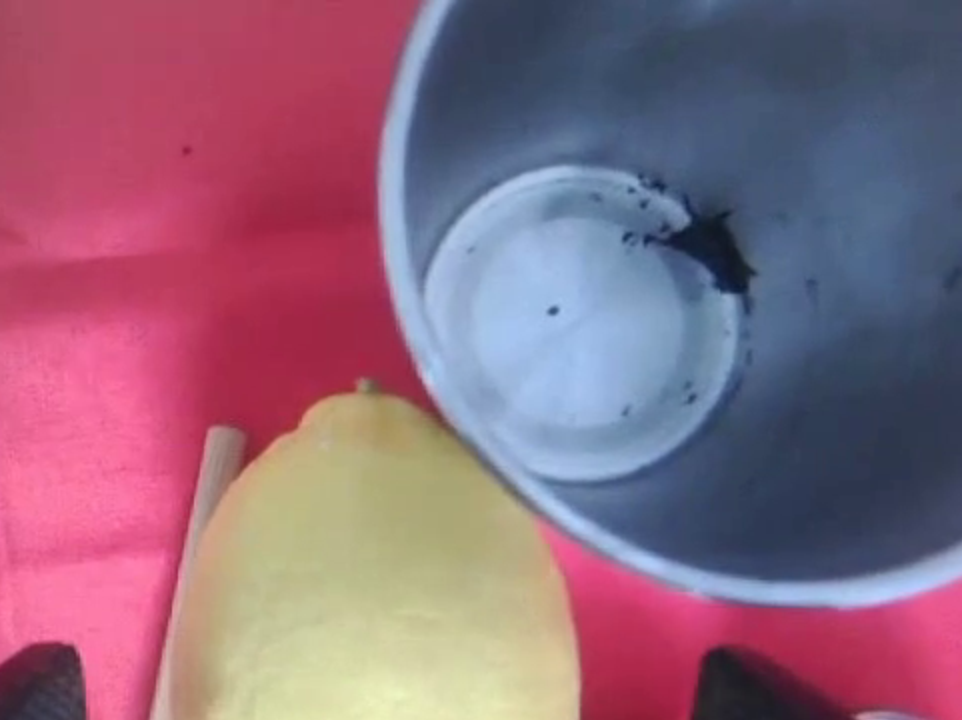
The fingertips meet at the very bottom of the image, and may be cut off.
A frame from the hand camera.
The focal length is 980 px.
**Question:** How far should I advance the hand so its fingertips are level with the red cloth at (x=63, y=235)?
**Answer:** ~6.6 centimetres

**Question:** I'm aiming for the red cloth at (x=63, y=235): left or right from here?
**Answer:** Left

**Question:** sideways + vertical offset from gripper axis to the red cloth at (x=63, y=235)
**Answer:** Left 5.5 centimetres, up 4.8 centimetres

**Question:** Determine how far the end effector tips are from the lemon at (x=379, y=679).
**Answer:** ~0.9 centimetres

